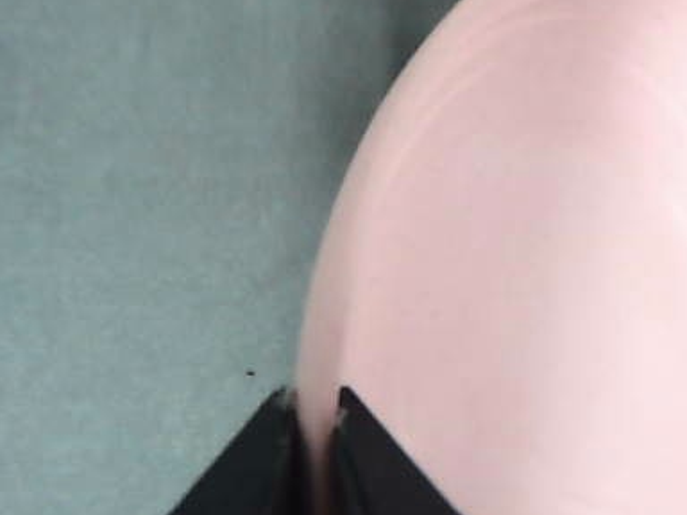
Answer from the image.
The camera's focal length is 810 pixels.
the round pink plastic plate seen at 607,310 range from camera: 204 millimetres
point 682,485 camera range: 218 millimetres
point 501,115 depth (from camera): 181 millimetres
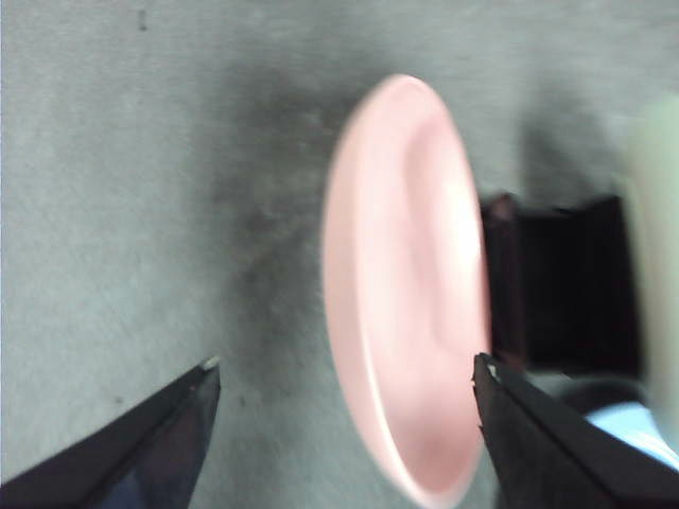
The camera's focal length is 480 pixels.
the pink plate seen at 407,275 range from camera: 273 millimetres
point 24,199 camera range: 302 millimetres
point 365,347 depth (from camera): 168 millimetres
